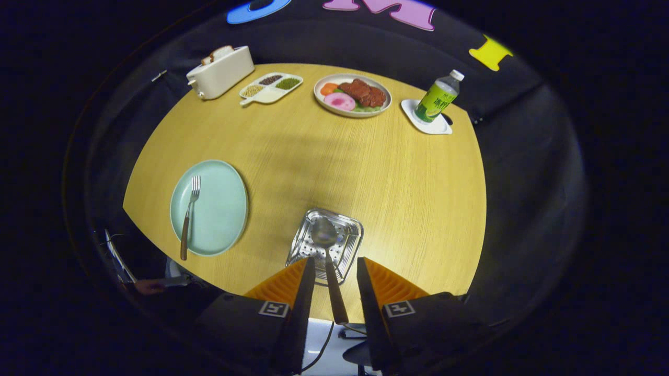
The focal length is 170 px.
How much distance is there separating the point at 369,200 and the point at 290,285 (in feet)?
0.770

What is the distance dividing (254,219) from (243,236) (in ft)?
0.141

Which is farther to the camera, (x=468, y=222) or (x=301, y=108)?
(x=301, y=108)

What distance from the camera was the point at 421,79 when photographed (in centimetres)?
43.0

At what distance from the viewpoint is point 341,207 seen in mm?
298

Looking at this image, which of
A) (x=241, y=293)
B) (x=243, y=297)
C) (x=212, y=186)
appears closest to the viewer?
(x=243, y=297)

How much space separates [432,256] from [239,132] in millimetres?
520

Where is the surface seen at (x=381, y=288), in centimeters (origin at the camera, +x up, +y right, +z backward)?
(-6.8, 2.7, -9.1)

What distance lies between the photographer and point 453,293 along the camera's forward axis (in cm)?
26.5

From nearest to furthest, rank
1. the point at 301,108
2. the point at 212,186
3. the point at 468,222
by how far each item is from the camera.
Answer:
1. the point at 212,186
2. the point at 468,222
3. the point at 301,108

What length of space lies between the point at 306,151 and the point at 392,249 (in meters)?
0.267

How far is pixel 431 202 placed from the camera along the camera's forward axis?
1.031ft

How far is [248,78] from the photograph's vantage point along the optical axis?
1.293ft

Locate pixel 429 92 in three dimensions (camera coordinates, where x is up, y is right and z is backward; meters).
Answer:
(0.265, 0.204, -0.276)

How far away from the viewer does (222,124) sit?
0.329 meters

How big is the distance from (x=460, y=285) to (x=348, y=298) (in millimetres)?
274

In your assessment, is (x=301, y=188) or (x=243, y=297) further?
(x=301, y=188)

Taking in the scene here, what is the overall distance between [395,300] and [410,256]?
24.2cm

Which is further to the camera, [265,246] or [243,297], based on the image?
[265,246]

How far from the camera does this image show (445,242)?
294 mm

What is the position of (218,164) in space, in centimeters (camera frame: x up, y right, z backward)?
(7.1, -24.2, -27.8)

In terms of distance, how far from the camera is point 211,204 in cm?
27.0

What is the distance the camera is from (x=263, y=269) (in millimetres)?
257
